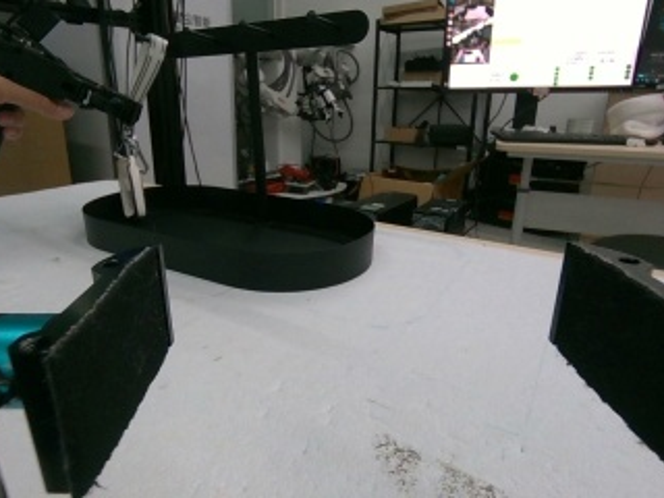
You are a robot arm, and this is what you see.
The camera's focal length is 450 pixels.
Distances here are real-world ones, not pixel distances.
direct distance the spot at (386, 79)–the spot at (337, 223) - 3.1 m.
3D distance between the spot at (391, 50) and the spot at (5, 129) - 3.2 m.
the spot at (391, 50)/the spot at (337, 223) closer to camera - The spot at (337, 223).
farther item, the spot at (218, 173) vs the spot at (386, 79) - The spot at (386, 79).
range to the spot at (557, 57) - 1.5 m.
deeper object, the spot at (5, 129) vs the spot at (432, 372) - The spot at (5, 129).
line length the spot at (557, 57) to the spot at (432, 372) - 1.6 m.
